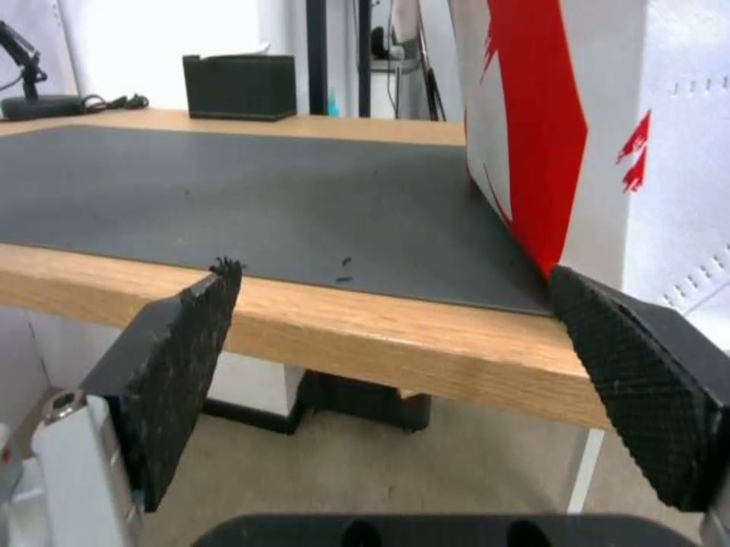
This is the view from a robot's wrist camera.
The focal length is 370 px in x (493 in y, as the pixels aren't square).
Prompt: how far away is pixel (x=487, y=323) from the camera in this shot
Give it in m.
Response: 0.213 m.

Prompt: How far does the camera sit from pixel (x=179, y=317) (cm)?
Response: 9.8 cm.

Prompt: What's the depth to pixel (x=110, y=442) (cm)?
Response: 7.3 cm.

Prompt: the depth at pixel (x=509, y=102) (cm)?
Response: 22.9 cm.

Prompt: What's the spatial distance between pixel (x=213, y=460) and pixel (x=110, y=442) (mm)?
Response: 1234 mm.

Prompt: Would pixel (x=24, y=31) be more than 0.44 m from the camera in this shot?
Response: Yes.

